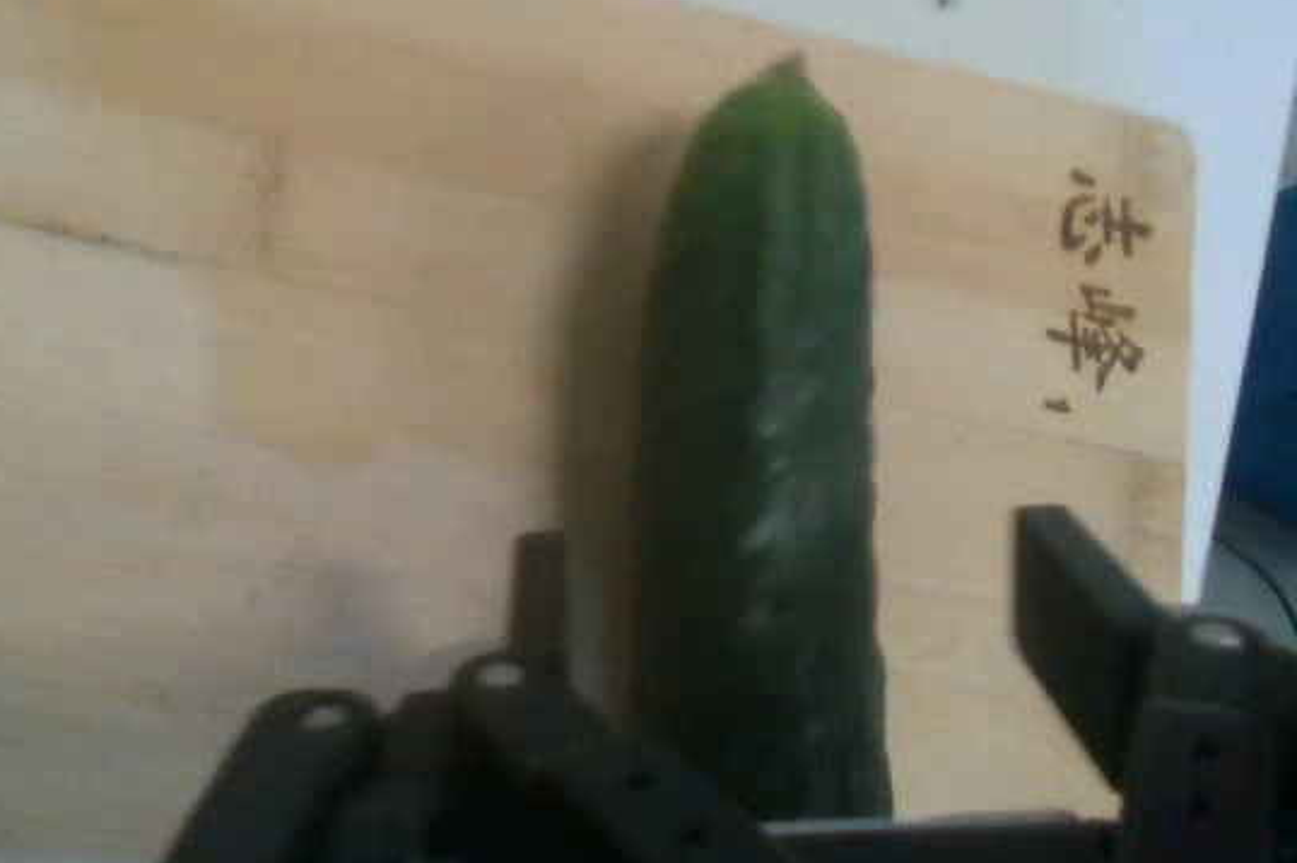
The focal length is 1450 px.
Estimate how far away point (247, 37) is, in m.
0.250
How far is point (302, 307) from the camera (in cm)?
24.4
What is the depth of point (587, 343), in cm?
25.5
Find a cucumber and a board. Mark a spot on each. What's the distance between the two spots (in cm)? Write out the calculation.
Cucumber: pixel (767, 447), depth: about 21.2 cm
Board: pixel (119, 374), depth: about 23.5 cm
Offset in the image plane: about 10.1 cm
Depth offset = 23.5 - 21.2 = 2.3 cm
Distance = sqrt(offset in the image plane^2 + depth offset^2) = sqrt(10.1^2 + 2.3^2) = 10.4 cm
